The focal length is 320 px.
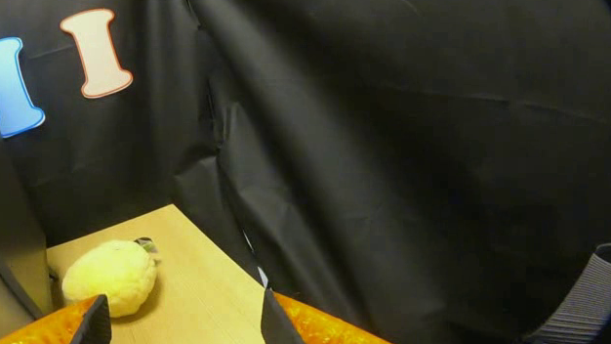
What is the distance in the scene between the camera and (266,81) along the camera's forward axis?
30.69 inches

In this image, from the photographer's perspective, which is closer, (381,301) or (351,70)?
(351,70)

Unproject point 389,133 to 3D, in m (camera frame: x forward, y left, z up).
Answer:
(0.663, -0.189, 0.090)

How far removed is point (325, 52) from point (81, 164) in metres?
0.73

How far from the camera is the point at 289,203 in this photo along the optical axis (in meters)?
0.90

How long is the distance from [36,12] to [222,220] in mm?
935

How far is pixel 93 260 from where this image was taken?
0.43 meters

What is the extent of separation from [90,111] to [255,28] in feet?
1.75

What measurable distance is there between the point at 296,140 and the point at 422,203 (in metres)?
0.36

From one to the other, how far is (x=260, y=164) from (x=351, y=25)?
20.71 inches

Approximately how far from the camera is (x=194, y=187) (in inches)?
38.45

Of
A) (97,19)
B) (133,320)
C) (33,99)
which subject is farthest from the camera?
(97,19)

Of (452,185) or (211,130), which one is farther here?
(211,130)

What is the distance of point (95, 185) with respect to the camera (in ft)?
2.45

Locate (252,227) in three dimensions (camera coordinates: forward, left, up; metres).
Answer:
(0.938, 0.158, -0.191)

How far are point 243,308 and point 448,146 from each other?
516 millimetres

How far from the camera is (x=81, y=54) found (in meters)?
0.65

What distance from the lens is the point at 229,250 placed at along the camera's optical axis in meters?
0.99

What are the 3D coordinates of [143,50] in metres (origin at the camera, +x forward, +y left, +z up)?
(0.823, 0.477, 0.448)

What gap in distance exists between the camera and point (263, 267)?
3.237 ft

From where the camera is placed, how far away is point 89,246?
637 millimetres

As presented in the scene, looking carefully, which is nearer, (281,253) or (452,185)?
(452,185)

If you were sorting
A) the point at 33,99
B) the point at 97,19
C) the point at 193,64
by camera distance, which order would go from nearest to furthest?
the point at 33,99 → the point at 97,19 → the point at 193,64
